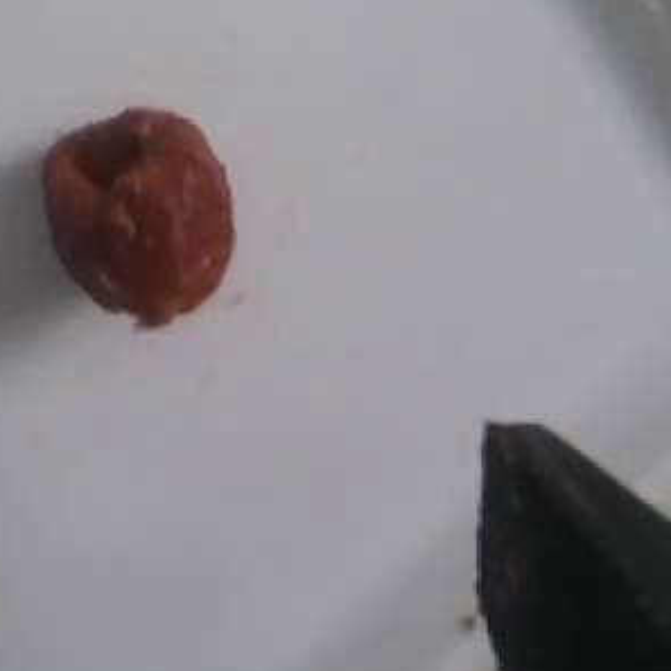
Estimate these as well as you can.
Prompt: Where would you grab the wrinkled reddish-brown date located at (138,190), its right or left side, to pull it in toward the middle of the image?
Response: right

Prompt: Want the wrinkled reddish-brown date farther from the image centre? Push it from which side, left or right?
Response: right

